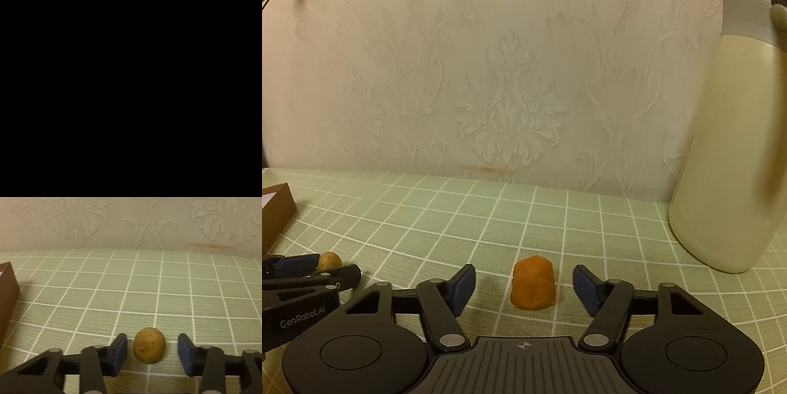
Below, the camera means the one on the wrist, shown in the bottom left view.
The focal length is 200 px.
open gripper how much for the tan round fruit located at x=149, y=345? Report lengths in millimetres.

26 millimetres

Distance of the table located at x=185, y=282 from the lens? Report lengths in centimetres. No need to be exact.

25 centimetres

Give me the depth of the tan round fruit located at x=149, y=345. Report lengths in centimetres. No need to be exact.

15 centimetres

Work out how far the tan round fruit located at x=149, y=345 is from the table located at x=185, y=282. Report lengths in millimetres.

120 millimetres

